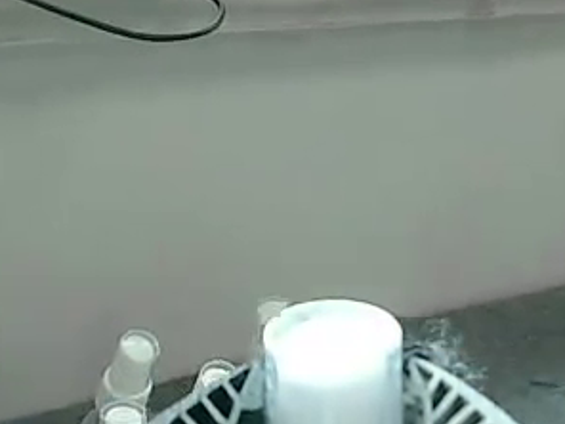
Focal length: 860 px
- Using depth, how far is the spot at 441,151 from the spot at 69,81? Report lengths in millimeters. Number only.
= 257
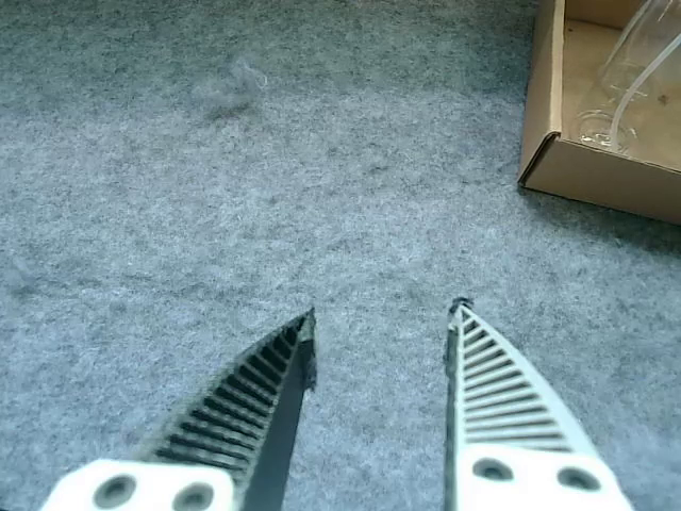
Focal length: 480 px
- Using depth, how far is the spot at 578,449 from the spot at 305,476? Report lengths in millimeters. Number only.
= 136
